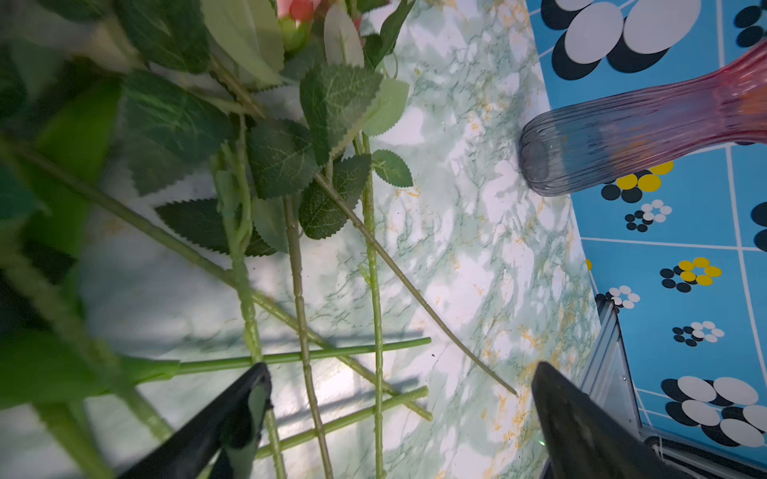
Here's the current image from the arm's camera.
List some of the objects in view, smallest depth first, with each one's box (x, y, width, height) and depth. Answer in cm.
- artificial flower stem: [103, 14, 44, 56]; 9.3 cm
- artificial flower stem: [63, 399, 34, 50]; 10.5 cm
- artificial flower stem: [210, 55, 54, 62]; 11.2 cm
- artificial flower stem: [212, 117, 75, 362]; 12.2 cm
- artificial flower stem: [176, 337, 255, 39]; 12.3 cm
- artificial flower stem: [283, 196, 50, 283]; 15.1 cm
- artificial flower stem: [255, 386, 173, 73]; 15.2 cm
- artificial flower stem: [362, 172, 24, 307]; 17.3 cm
- pink glass vase: [520, 40, 247, 156]; 31.3 cm

